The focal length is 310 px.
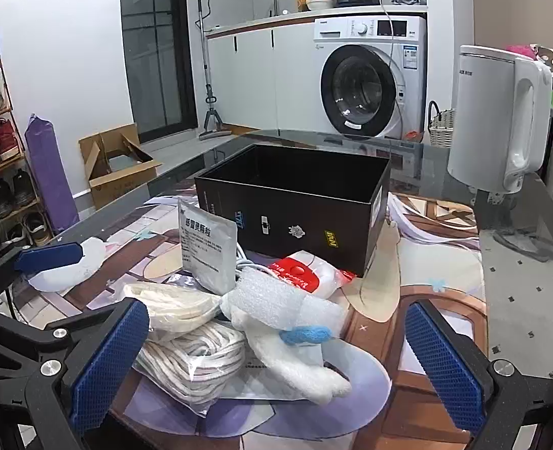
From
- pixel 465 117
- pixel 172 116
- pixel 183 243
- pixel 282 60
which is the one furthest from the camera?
pixel 172 116

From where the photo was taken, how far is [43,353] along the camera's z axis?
0.326 ft

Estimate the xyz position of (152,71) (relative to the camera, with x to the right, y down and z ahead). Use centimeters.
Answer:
(-96.8, -118.7, 207.8)

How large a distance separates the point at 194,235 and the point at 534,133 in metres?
0.449

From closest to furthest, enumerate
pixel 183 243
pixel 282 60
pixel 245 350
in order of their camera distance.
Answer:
1. pixel 245 350
2. pixel 183 243
3. pixel 282 60

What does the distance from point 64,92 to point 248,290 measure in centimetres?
160.7

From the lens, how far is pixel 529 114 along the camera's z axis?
0.325 metres

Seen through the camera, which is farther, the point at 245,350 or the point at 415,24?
the point at 415,24

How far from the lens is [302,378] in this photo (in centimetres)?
13.4

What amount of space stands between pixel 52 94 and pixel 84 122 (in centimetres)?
24.0

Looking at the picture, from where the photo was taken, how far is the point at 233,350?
180 millimetres

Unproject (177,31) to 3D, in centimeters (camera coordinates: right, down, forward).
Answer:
(-79.8, -153.6, 204.8)

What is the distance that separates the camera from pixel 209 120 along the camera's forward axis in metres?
2.468

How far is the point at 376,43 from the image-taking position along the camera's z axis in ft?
3.962

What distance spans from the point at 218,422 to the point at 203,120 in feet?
8.539

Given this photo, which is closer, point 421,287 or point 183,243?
point 421,287

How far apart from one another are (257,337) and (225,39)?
7.967ft

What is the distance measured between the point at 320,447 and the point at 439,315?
4.40 inches

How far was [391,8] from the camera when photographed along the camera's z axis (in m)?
1.122

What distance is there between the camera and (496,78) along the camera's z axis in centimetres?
32.7

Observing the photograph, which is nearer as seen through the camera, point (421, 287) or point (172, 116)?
point (421, 287)

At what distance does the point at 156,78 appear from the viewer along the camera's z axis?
2.122m

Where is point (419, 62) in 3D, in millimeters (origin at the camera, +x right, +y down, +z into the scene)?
(639, -719, 1140)
